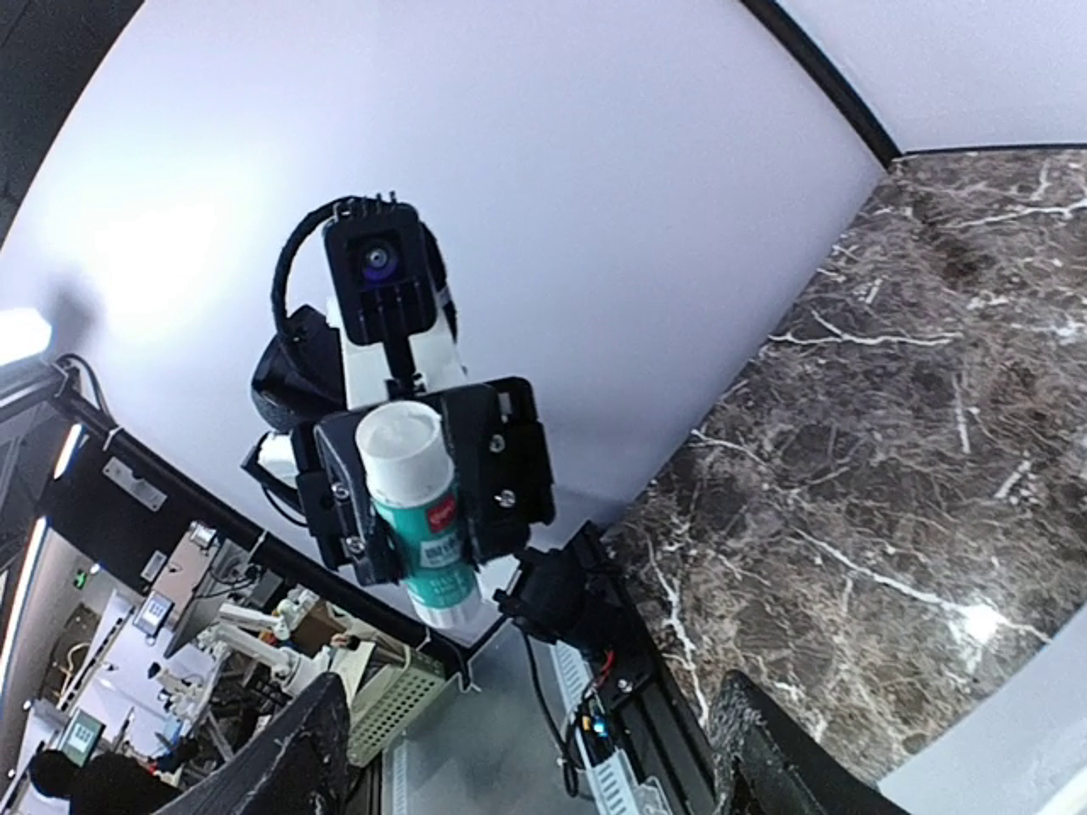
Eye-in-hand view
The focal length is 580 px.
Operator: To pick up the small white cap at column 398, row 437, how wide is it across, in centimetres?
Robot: 2.0
